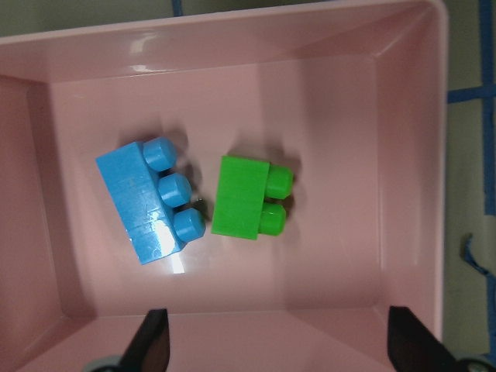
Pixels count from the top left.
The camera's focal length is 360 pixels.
Input: how far left right up down to get on the block at 145,197
In centimeters, please. Use a full sentence.
Output: Centering the claw on the block at 145,197 means moving it 9.8 cm to the left and 3.3 cm up.
Input: how far till the fingertips are even with the block at 145,197
In centimeters, please. Use a full sentence.
Output: The block at 145,197 lies ahead of the gripper tips, along the gripper axis, by 13.9 cm.
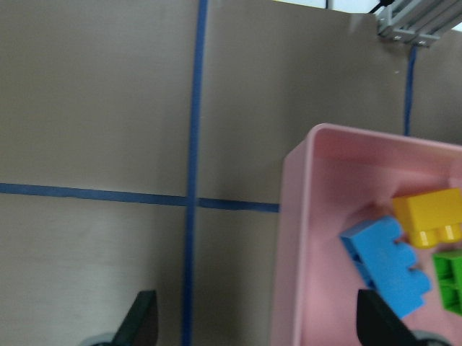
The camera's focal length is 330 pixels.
Input: how far till the fingertips are even with the green block
In centimeters, please. Use a full sentence.
Output: The green block lies ahead of the gripper tips, along the gripper axis, by 20.2 cm.
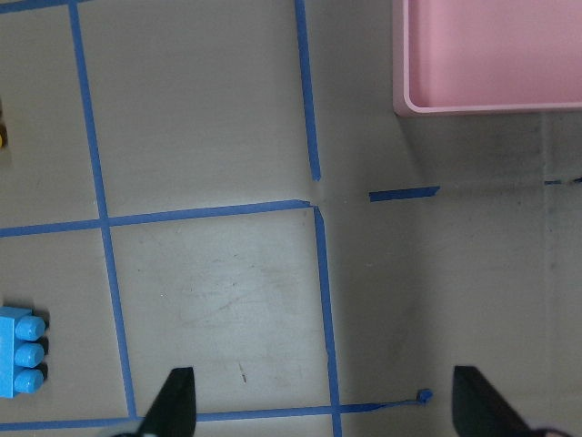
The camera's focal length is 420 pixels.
Input: how far till the fingertips are even with the block
In centimeters, please. Use a full sentence.
Output: The block lies ahead of the gripper tips, along the gripper axis, by 29.5 cm.
